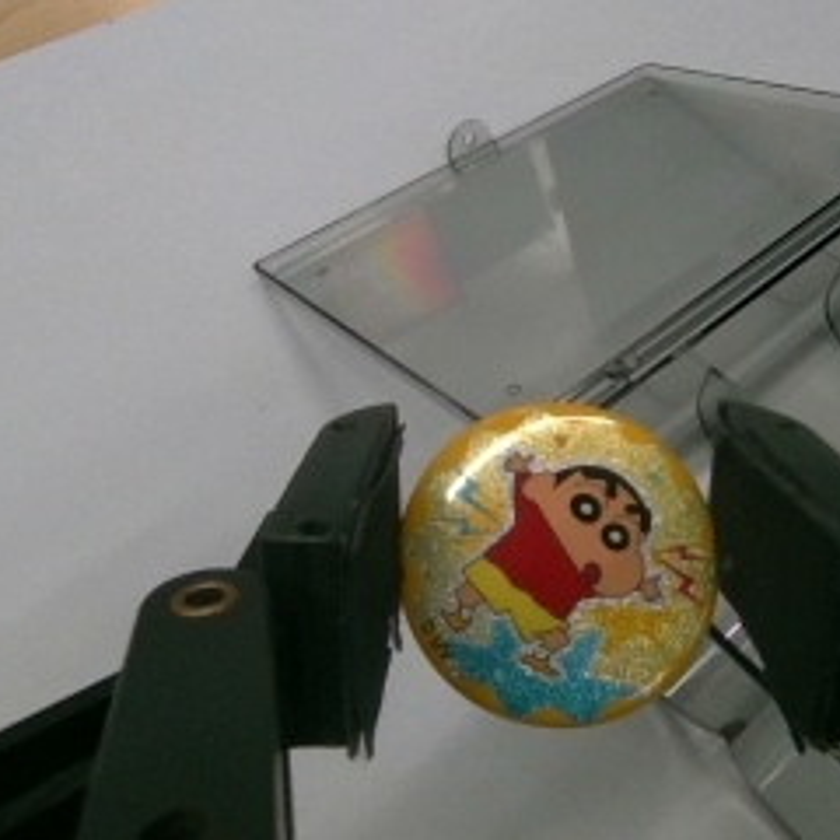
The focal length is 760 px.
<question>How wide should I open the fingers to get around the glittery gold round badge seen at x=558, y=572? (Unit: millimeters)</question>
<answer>38 mm.</answer>
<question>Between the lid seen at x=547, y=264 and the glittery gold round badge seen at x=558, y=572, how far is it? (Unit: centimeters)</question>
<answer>16.9 cm.</answer>
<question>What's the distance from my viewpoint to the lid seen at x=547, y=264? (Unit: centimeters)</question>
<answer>24.5 cm.</answer>
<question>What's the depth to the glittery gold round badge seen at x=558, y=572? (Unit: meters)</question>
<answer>0.091 m.</answer>
